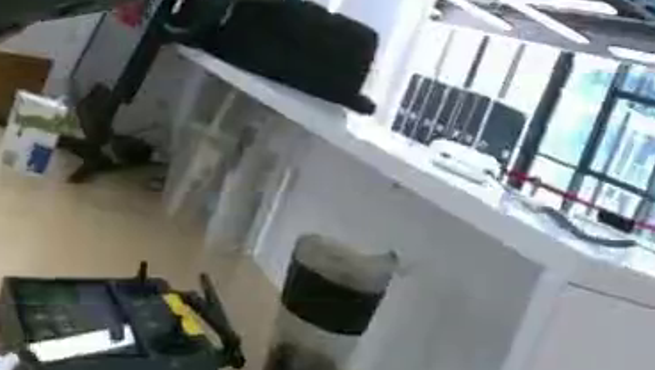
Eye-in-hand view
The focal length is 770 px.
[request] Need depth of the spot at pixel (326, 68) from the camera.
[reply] In this image, the depth of the spot at pixel (326, 68) is roughly 96.5 cm.
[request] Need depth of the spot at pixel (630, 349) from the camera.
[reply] In this image, the depth of the spot at pixel (630, 349) is roughly 38.0 cm.
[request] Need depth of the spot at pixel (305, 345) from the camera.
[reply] In this image, the depth of the spot at pixel (305, 345) is roughly 63.9 cm.
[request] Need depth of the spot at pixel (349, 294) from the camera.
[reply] In this image, the depth of the spot at pixel (349, 294) is roughly 62.1 cm.
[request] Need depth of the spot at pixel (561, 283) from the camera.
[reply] In this image, the depth of the spot at pixel (561, 283) is roughly 35.3 cm.
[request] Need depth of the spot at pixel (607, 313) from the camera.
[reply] In this image, the depth of the spot at pixel (607, 313) is roughly 36.8 cm.
